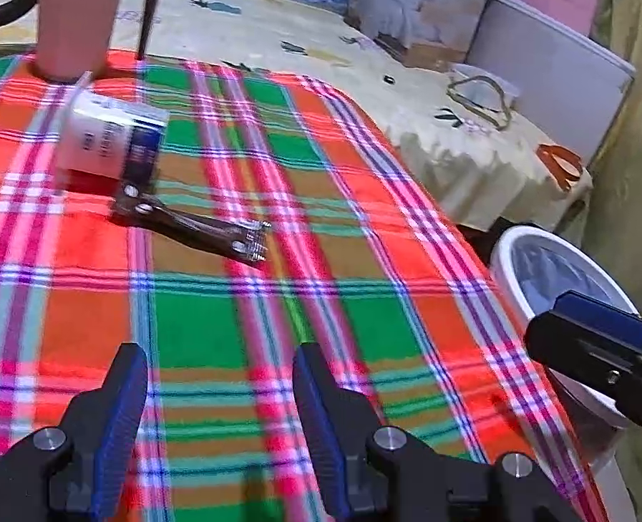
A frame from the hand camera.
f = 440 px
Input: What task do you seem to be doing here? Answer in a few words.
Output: Possibly clearing litter off the table
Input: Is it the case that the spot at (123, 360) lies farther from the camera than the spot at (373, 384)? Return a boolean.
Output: False
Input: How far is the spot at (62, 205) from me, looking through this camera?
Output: 22.0 cm
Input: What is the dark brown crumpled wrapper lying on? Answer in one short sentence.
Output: It is lying on the colourful checked cloth.
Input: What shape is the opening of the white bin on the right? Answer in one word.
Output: Round
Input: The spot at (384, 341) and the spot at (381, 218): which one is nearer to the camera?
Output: The spot at (384, 341)
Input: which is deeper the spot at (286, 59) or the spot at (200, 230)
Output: The spot at (286, 59)
